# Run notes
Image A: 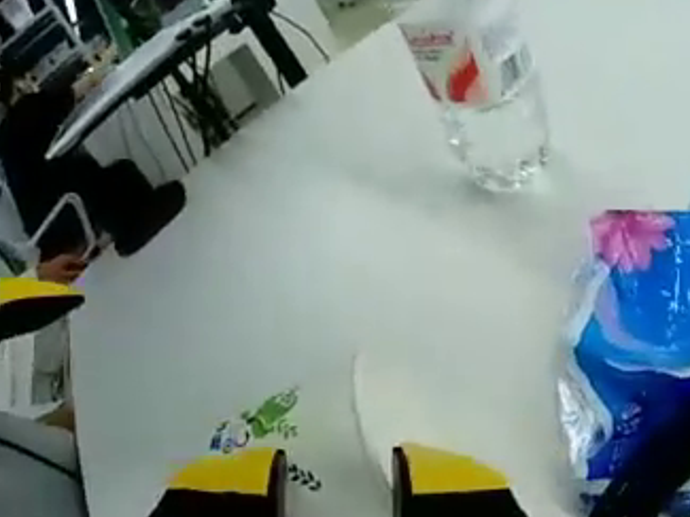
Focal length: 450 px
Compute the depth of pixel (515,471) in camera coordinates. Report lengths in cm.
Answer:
14.7 centimeters.
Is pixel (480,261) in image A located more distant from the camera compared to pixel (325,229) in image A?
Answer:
No.
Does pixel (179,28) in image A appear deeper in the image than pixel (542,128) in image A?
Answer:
Yes.
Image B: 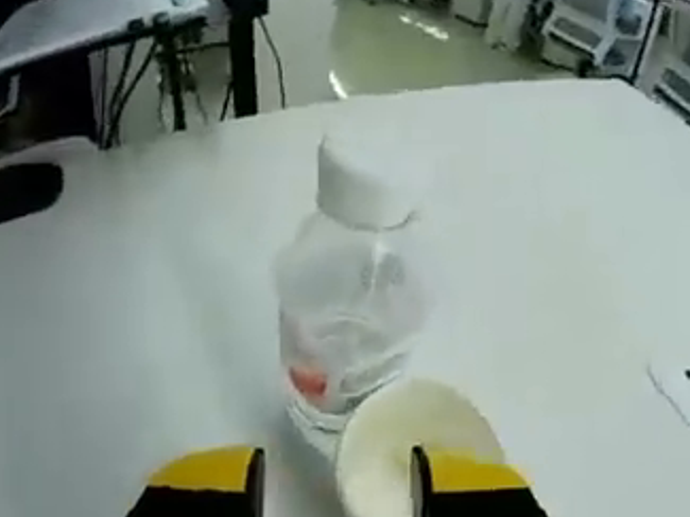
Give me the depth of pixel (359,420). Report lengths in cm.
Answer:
16.8 centimeters.
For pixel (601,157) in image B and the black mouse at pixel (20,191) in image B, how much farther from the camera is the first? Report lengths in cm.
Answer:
15.5 centimeters.
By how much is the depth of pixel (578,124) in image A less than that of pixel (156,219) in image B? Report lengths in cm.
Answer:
10.6 centimeters.
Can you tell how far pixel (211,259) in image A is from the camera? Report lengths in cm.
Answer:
35.4 centimeters.
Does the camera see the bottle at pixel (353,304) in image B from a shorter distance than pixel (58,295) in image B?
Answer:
Yes.
